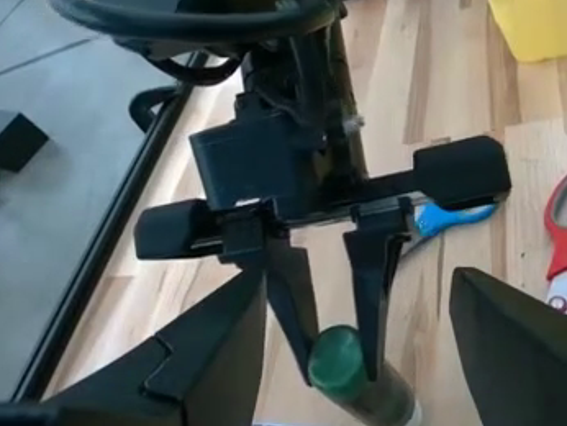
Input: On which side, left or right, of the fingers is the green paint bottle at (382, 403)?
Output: right
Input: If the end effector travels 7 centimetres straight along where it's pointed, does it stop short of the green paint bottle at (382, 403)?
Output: yes
